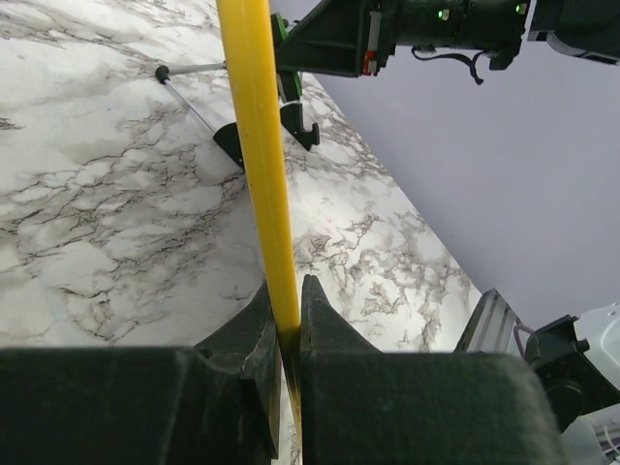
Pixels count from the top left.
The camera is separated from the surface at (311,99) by 66.7 cm.
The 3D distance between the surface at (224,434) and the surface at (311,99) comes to 67.2 cm.
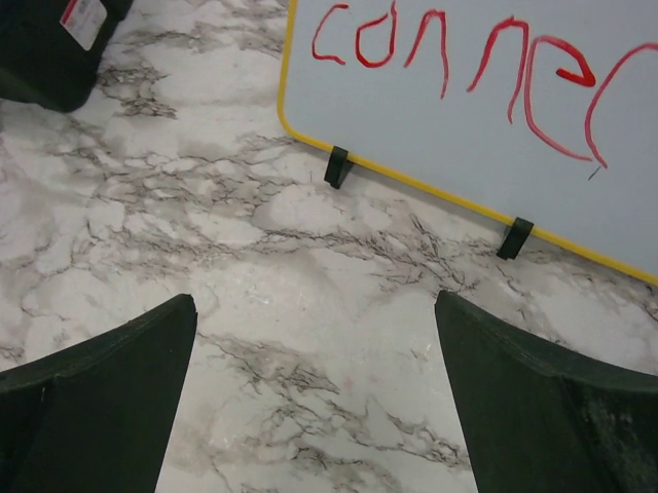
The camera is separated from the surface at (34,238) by 39.2 cm.
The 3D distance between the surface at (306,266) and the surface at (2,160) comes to 35.9 cm.
